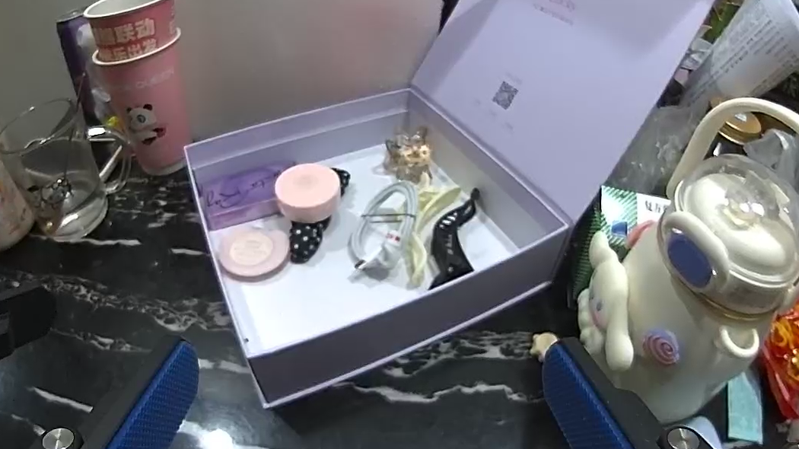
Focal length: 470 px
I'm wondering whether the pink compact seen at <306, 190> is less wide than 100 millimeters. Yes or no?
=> yes
